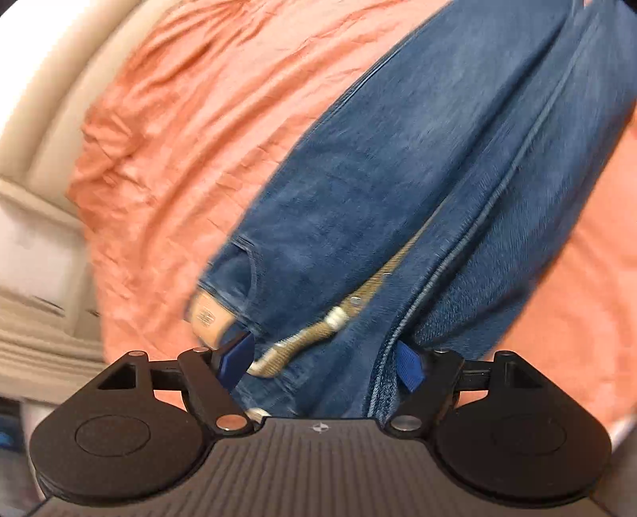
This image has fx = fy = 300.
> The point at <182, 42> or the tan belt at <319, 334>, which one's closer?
The tan belt at <319, 334>
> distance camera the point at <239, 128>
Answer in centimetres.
Approximately 41.2 centimetres
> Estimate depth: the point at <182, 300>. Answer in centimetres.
Approximately 35.6 centimetres
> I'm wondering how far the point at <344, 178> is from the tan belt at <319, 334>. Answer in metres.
Approximately 0.154 metres
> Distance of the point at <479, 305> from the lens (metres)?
Approximately 0.172 metres
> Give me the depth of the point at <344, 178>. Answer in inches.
Approximately 11.2 inches
